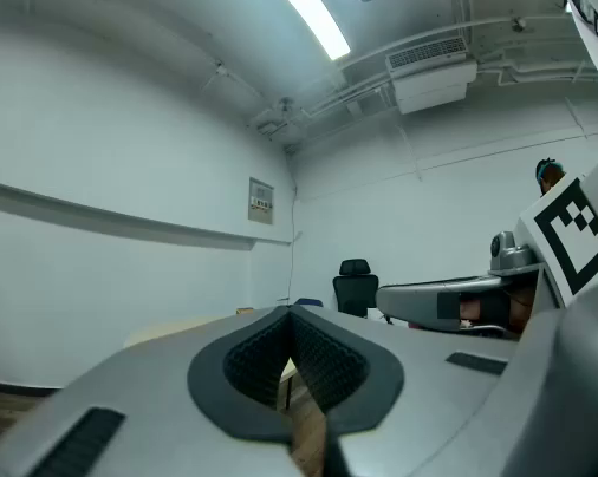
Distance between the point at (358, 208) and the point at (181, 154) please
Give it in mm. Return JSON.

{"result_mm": 2094}

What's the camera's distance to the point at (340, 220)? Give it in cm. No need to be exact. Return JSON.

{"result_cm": 235}

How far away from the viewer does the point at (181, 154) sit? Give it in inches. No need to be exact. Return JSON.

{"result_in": 52}

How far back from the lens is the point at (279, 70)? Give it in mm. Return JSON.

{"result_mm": 1453}

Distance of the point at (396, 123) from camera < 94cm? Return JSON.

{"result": false}

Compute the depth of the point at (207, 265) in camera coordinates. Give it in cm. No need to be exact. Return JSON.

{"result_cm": 165}

